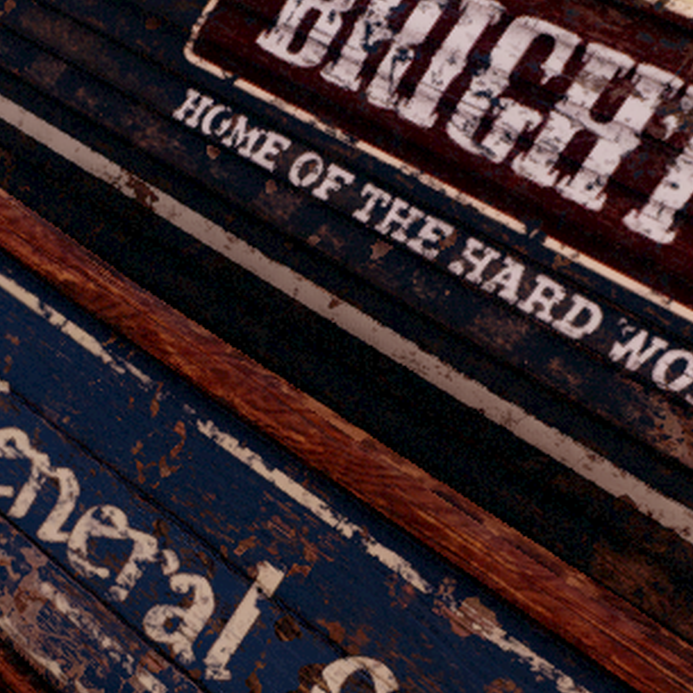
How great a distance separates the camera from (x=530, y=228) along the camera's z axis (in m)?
3.41

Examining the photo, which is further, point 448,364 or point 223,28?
point 223,28

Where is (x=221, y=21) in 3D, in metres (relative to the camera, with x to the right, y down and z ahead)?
(-0.66, -1.61, 4.09)

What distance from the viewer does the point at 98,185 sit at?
408 centimetres

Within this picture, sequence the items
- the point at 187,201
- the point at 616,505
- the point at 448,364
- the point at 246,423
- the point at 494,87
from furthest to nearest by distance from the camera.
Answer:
the point at 187,201
the point at 494,87
the point at 448,364
the point at 616,505
the point at 246,423

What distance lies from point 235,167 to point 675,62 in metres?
1.98

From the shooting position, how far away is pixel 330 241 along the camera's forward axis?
3.65 m

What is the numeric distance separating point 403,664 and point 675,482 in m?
2.17

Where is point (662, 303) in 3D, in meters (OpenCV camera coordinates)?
(1.28, -0.14, 3.19)

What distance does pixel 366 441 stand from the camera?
131 centimetres

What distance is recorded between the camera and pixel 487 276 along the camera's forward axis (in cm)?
341

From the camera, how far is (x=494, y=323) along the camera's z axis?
3.35 m

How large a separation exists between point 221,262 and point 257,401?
249 centimetres

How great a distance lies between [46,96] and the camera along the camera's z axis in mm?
4312

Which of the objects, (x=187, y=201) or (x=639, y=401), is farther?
(x=187, y=201)

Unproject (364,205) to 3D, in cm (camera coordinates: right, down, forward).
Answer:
(7, -63, 364)

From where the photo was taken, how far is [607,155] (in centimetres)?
340

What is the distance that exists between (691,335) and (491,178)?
1.09 m

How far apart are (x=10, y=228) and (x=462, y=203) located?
90.4 inches

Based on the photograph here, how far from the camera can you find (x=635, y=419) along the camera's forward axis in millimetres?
3102

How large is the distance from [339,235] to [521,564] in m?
2.63

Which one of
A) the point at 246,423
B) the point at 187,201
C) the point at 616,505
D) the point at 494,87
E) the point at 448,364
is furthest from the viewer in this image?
the point at 187,201
